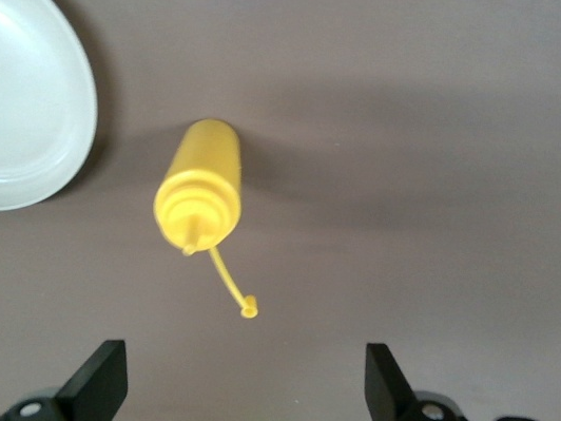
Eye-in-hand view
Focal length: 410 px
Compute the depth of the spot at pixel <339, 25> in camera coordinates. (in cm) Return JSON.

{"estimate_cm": 32.4}

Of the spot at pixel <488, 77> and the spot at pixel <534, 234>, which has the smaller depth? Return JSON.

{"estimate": "spot at pixel <488, 77>"}

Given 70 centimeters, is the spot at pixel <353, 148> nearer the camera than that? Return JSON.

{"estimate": true}

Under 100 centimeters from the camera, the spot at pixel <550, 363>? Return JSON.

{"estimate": true}

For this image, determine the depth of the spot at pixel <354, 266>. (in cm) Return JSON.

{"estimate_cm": 42.7}

